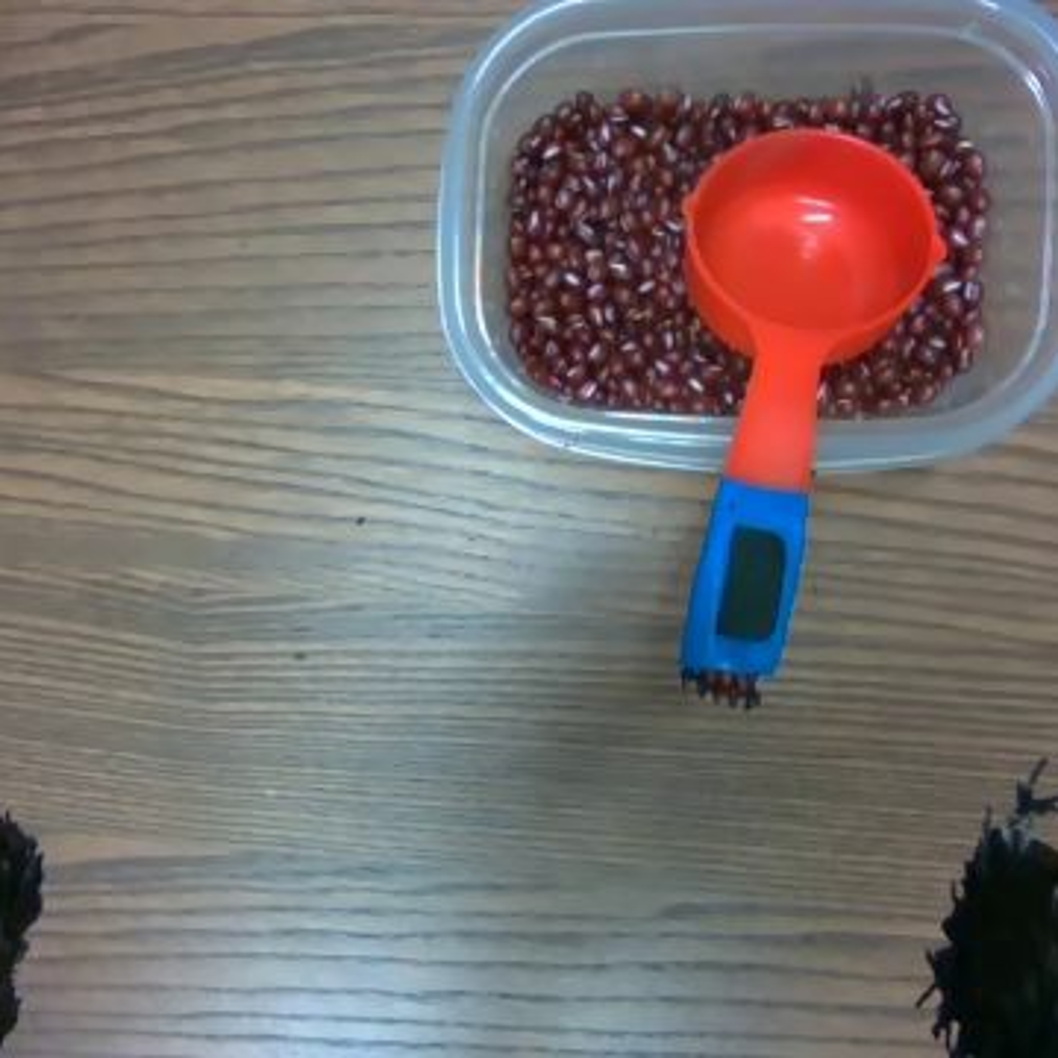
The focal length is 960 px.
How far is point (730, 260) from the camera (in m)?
0.27
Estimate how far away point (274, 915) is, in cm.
33.1
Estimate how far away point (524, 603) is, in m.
0.32
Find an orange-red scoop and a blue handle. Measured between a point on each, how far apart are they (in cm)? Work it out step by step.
Orange-red scoop: pixel (815, 248), depth: about 27.1 cm
Blue handle: pixel (742, 598), depth: about 22.0 cm
Gap across the image: about 10.1 cm
Depth gap = 27.1 - 22.0 = 5.1 cm
Straight-line distance = sqrt(gap across the image^2 + depth gap^2) = sqrt(10.1^2 + 5.1^2) = 11.3 cm
